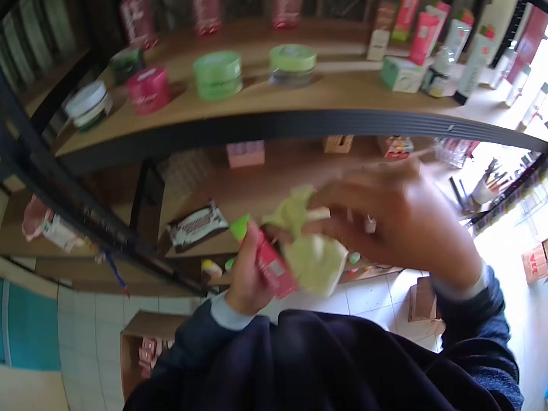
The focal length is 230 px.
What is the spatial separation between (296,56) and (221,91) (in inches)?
3.61

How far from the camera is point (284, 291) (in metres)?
0.285

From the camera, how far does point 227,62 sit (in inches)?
8.38

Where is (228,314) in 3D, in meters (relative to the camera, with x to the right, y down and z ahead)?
(-0.063, 0.146, 0.286)

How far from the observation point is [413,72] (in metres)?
0.225

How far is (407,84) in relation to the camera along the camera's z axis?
0.240m

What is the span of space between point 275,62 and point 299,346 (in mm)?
325

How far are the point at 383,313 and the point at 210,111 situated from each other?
4.831ft

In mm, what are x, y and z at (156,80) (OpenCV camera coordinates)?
(-131, -137, 206)

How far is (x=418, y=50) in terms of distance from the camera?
0.249 m

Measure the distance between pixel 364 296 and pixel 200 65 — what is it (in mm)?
1459

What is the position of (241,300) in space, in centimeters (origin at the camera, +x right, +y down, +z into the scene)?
(-4.1, 11.7, 26.7)

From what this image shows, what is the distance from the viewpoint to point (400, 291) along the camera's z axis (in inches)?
51.00

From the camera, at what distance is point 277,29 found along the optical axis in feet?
1.202

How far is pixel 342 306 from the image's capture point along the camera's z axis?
1.232 metres

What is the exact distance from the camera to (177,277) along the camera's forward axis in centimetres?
92.1
